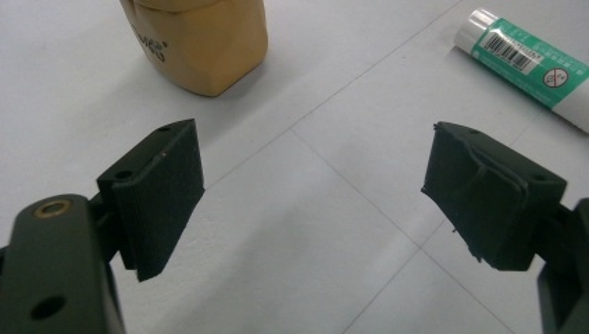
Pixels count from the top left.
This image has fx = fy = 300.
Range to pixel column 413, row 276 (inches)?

5 in

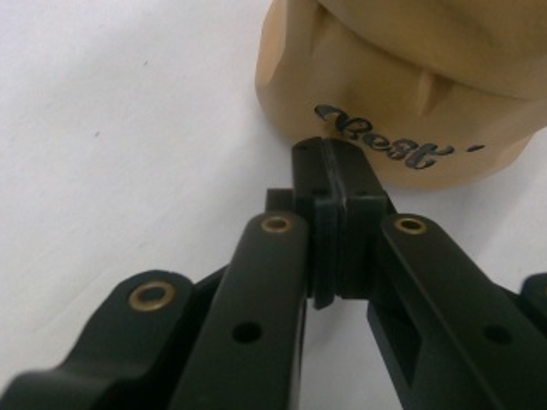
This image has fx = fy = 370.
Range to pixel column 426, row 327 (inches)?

2 in

